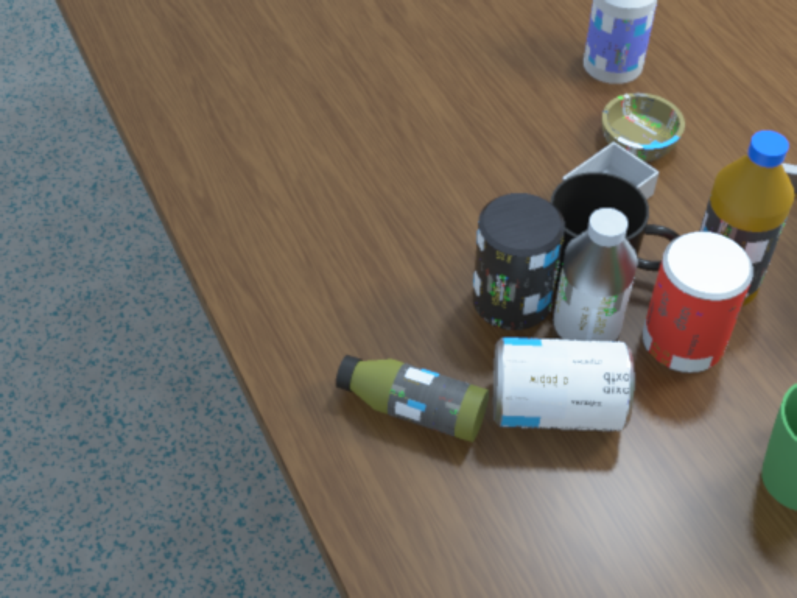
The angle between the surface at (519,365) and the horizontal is 12°.
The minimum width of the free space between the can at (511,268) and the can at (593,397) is 0.043m.
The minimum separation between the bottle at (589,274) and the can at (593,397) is 0.017m.
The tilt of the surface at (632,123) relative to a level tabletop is 1°.
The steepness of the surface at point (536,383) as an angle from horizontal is 36°.
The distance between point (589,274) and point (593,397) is 0.101m.
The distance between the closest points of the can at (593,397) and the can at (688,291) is 0.040m.
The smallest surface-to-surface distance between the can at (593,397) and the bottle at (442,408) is 0.005m.
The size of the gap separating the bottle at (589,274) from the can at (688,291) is 0.020m.
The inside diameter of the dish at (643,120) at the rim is 0.075m.
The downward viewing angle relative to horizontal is 51°.
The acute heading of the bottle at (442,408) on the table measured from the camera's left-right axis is 21°.
